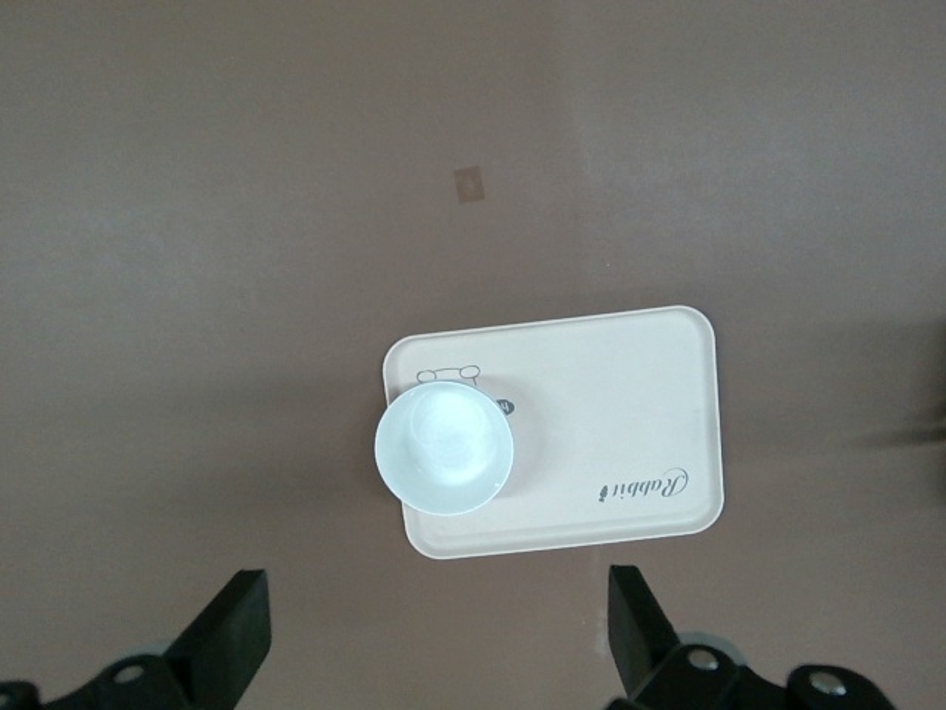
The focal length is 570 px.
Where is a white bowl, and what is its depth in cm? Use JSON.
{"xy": [445, 435], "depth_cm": 52.8}
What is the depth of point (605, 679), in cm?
57.7
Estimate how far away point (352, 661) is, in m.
0.580
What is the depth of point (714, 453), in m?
0.539
